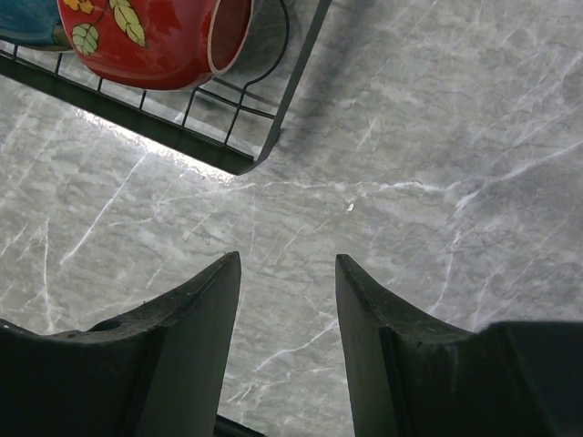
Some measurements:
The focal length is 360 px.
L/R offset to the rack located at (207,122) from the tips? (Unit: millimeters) 71mm left
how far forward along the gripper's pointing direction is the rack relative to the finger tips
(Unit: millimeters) around 166mm
